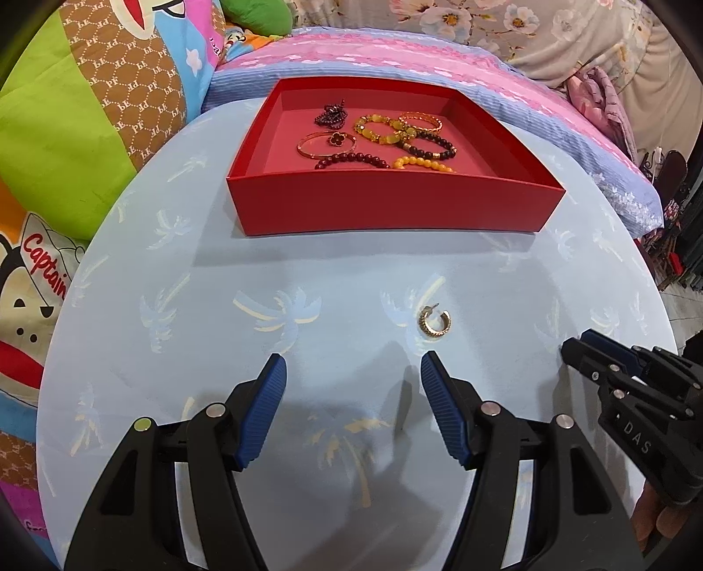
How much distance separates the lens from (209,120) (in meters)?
0.291

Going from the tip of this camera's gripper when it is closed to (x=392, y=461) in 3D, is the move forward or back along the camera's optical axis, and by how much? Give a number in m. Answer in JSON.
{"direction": "back", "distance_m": 0.022}

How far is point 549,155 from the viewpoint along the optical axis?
30.3 centimetres

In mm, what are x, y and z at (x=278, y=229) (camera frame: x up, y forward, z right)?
(36, 170, -48)

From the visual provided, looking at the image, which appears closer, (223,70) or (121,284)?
(121,284)

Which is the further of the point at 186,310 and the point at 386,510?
the point at 186,310

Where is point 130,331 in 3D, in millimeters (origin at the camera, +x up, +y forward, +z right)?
(-30, 130, -143)

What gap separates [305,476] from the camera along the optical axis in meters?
0.103

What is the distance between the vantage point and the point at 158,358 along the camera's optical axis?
12.5 cm

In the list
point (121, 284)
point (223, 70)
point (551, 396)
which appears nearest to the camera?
point (551, 396)

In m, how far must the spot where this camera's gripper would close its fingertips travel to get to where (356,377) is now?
0.012

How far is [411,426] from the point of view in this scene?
0.118 meters

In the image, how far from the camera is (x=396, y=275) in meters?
0.164

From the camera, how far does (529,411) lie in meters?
0.120

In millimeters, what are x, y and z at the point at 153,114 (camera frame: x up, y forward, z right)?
(218, 222, -253)

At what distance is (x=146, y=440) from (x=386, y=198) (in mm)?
165

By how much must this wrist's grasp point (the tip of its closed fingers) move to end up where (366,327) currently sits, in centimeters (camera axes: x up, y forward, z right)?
(1.2, 1.5, 0.8)

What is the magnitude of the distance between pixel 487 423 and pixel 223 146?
0.320 metres

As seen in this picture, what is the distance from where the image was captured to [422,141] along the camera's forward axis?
0.263 m

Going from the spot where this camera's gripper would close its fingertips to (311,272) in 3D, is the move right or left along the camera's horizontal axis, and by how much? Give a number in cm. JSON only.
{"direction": "left", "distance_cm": 2.4}

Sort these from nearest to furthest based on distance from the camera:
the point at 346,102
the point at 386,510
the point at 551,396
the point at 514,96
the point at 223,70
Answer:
the point at 386,510
the point at 551,396
the point at 346,102
the point at 223,70
the point at 514,96

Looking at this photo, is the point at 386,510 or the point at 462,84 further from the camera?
the point at 462,84

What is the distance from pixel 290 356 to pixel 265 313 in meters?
0.029

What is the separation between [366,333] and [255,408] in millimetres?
77

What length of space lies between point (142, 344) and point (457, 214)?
22.3 centimetres

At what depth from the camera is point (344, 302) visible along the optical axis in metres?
0.153
